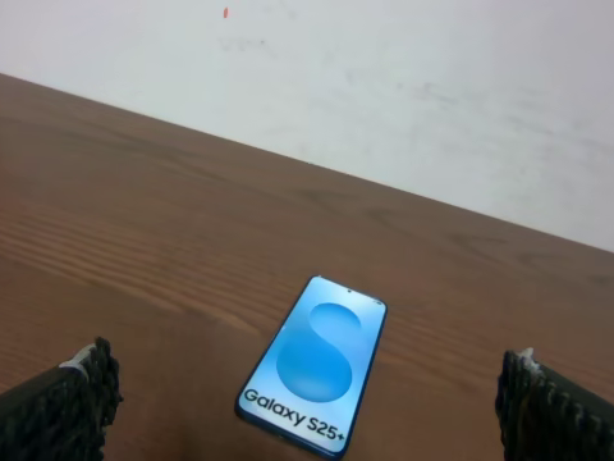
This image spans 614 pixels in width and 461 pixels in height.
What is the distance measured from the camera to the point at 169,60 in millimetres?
570

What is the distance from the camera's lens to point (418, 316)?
38.4 cm

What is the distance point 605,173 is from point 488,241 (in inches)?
8.01

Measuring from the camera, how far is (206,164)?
533mm

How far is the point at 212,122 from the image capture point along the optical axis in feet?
1.986

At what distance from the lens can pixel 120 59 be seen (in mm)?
578

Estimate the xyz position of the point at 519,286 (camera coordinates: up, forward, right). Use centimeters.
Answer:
(-6.4, 47.0, 24.4)

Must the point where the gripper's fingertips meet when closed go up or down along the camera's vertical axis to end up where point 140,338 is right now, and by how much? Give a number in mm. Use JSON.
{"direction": "down", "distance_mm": 42}

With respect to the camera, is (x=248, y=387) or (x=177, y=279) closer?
(x=248, y=387)

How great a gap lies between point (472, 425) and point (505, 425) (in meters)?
0.236

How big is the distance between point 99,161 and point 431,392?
41.8 cm

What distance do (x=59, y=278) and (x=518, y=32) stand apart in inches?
21.90

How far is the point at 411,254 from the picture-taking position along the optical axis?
0.471 metres

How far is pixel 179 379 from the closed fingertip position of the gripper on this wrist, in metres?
0.204

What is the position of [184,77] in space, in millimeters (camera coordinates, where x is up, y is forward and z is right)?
(213, 579, -170)

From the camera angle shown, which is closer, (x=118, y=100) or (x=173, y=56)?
(x=173, y=56)

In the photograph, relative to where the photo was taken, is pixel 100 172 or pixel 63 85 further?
pixel 63 85

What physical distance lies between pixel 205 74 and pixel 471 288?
0.440 meters

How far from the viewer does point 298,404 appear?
0.269 metres

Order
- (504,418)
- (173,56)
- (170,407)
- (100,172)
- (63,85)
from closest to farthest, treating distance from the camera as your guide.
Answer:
(504,418)
(170,407)
(100,172)
(173,56)
(63,85)

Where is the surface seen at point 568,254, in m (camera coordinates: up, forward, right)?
(-0.034, 0.580, 0.370)

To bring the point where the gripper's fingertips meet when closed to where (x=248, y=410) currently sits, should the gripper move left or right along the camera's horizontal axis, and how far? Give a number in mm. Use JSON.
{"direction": "left", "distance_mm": 36}

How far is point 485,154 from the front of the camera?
579mm

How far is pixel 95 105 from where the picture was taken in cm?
59.9

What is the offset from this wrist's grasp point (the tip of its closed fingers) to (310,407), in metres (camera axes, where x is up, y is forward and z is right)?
(-0.081, 0.173, 0.002)

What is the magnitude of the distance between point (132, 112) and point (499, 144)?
529mm

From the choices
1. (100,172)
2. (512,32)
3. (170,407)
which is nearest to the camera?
(170,407)
